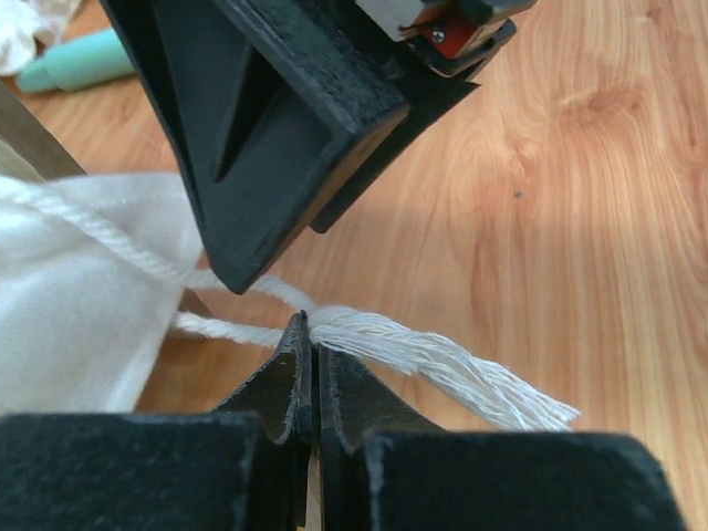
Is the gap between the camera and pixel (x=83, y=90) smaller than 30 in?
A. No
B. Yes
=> B
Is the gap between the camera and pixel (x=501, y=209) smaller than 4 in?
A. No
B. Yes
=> A
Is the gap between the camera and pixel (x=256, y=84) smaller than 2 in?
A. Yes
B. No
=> B
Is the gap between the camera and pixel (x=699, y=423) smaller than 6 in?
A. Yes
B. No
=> B
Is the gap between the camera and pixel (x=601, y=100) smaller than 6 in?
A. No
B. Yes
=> A
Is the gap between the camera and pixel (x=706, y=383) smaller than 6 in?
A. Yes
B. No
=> B
